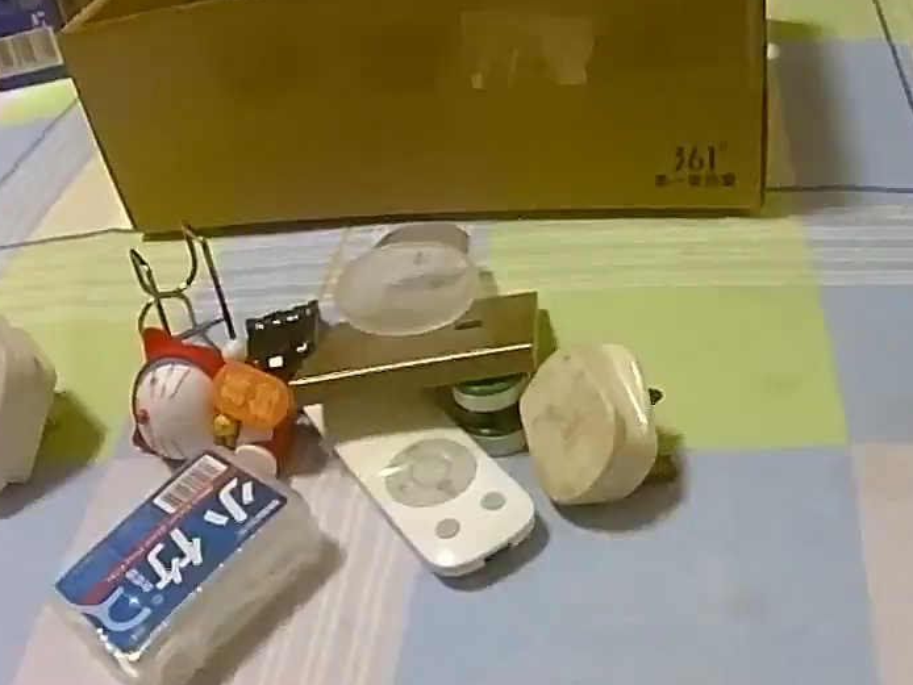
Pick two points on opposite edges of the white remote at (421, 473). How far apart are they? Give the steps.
True size ~ 3.9 cm
Opposite edges: (382, 506), (468, 435)
Size in pixels = sqrt((468 - 382)**2 + (506 - 435)**2) = 112 px
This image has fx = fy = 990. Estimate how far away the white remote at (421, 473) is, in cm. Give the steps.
Depth = focal length * true size / size in pixels = 990 * 3.9 / 112 = 34.5 cm
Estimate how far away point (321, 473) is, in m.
0.357
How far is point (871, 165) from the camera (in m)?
0.467
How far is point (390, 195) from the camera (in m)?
0.453
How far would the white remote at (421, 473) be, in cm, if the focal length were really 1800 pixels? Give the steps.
Depth = focal length * true size / size in pixels = 1800 * 3.9 / 112 = 62.7 cm
